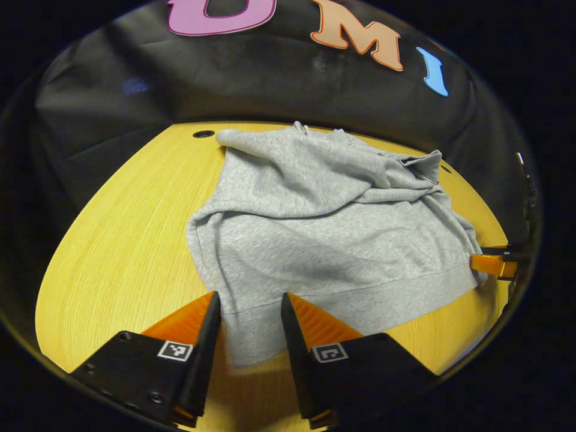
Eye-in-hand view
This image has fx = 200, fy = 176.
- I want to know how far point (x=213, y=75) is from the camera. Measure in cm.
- 32.8 centimeters
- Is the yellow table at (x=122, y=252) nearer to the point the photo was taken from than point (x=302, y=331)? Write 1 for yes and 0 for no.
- 0
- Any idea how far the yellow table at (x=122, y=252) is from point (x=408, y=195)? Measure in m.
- 0.369 meters
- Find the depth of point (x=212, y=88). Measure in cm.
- 36.1 centimeters
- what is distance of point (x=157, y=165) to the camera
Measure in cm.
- 26.1 centimeters
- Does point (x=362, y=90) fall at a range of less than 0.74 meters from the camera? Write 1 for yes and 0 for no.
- 1
